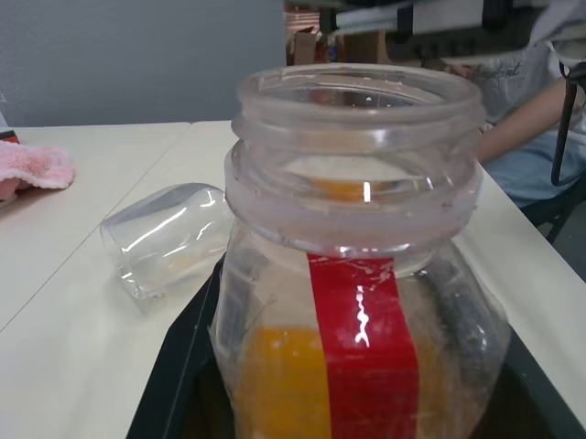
> Compare pixel (139,221) with pixel (113,280): which one is closer to the camera?
pixel (139,221)
> how far apart pixel (160,153) and pixel (18,341)
[cm]
32.4cm
> For my depth test, please say which of pixel (70,259) and pixel (220,212) is the farther object.
pixel (70,259)
